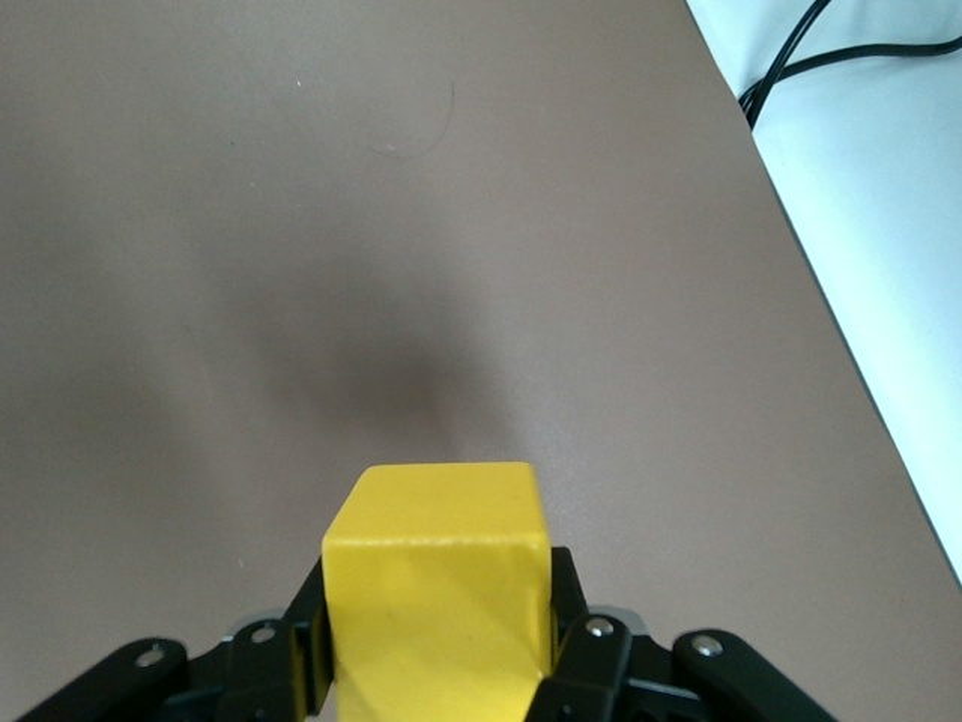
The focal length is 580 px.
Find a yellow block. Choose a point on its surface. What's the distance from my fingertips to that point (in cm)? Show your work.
Where the fingertips would meet: pixel (446, 575), depth ≈ 16.4 cm
Yellow block: pixel (436, 549), depth ≈ 12.3 cm
Forward = object depth − fingertip depth = 12.3 − 16.4 = -4.1 cm
Right of the fingertips ≈ 0.1 cm
Down from the fingertips ≈ -2.0 cm
Straight-line distance = √(forward² + right² + down²) = √((-4.1)² + 0.1² + (-2.0)²) = 4.6 cm
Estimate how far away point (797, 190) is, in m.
0.329
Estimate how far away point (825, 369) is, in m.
0.317
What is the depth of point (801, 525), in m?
0.313
